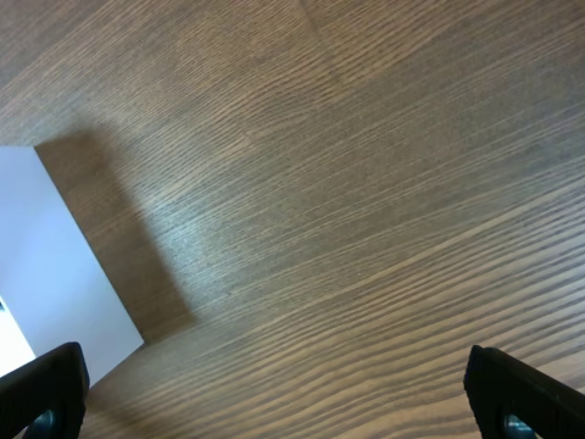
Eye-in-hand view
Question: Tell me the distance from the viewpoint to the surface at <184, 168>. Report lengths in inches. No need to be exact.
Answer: 12 in

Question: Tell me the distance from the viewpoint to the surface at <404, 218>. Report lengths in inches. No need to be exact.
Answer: 11 in

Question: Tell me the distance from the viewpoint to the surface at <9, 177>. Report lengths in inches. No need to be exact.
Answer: 11 in

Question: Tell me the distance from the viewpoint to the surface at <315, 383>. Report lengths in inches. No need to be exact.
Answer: 12 in

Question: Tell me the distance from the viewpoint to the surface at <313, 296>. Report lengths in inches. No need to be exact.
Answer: 12 in

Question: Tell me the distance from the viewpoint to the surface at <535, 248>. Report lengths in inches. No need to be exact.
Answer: 10 in

